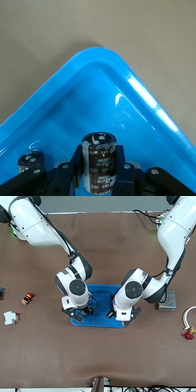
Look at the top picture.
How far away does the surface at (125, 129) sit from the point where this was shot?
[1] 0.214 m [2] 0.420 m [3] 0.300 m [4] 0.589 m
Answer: 1
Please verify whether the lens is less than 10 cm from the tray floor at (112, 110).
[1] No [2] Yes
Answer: 1
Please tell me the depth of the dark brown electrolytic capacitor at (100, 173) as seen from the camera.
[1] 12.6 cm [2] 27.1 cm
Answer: 1
